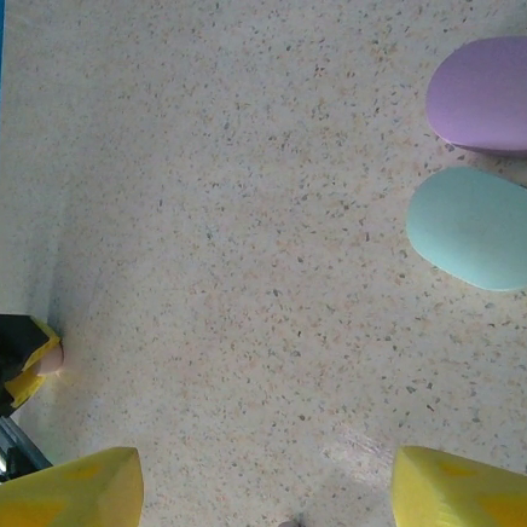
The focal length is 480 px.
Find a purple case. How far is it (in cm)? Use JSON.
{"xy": [508, 96], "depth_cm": 17.1}
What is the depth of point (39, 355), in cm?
45.3
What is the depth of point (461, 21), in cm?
20.7
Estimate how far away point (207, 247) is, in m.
0.327
